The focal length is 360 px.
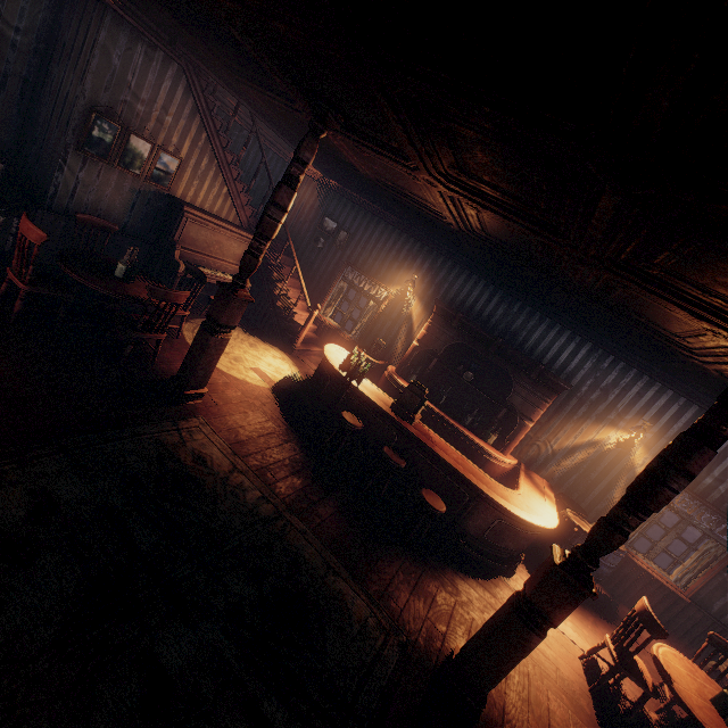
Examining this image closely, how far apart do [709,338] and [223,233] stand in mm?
7855

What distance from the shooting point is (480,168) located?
3.04m

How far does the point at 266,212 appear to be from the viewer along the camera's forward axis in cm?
416

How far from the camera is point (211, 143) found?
685 cm

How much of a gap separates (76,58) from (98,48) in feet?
1.51

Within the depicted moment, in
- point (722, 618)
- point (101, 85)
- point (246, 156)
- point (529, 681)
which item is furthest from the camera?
point (246, 156)

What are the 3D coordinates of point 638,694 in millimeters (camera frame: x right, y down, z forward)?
(3647, 4387, 4832)

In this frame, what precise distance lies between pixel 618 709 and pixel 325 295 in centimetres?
889

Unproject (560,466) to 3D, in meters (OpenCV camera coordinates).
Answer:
(4.00, 2.10, 7.41)

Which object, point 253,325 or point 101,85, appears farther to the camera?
point 253,325

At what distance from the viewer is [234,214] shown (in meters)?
8.20

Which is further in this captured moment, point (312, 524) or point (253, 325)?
point (253, 325)

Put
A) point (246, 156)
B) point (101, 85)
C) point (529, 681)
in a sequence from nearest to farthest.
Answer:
point (529, 681) < point (101, 85) < point (246, 156)

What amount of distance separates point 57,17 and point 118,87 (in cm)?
130

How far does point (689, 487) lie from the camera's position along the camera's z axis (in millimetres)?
6555

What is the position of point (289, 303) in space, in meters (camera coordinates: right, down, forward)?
(-1.85, -1.51, 9.04)

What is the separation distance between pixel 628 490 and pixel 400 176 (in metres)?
4.33

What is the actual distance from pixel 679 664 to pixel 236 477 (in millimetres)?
5791

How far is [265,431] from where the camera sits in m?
5.29

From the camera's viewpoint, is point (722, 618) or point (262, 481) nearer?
point (262, 481)

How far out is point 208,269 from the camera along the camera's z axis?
297 inches

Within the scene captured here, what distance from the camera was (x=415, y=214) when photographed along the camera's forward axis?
6.82 metres

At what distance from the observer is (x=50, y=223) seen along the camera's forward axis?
569 centimetres
